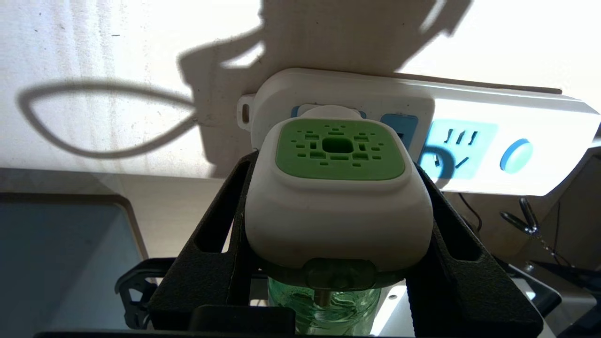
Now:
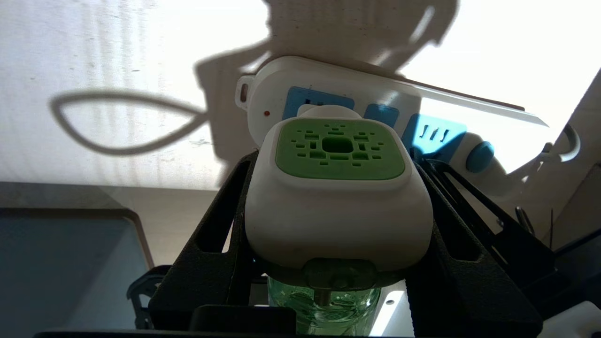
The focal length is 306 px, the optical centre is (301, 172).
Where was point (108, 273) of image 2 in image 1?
[100, 260]
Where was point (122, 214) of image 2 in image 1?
[113, 200]
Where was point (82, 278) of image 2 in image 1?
[72, 264]
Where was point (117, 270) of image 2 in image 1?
[108, 257]
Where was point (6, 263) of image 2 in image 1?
out of view
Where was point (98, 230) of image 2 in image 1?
[90, 216]
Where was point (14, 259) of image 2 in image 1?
[2, 244]
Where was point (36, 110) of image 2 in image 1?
out of view
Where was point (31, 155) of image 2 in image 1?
out of view
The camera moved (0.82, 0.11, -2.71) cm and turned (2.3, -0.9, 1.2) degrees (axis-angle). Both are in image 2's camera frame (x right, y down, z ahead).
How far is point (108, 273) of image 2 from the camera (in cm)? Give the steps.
Same point in image 1: (100, 260)
Lens distortion: small
With the camera's turn undone = (100, 260) rotated by (-2.3, 0.9, -1.2) degrees = (106, 277)
Shift in y = 277 - 273 = 4 px, too small to triangulate
Depth by eye ≈ 110.6 cm
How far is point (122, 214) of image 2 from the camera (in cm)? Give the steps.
Same point in image 1: (113, 200)
Lens distortion: small
With the camera's turn undone = (113, 200) rotated by (-2.3, 0.9, -1.2) degrees = (119, 216)
Shift in x = 119 - 122 = -3 px, too small to triangulate
Depth by eye ≈ 126.9 cm
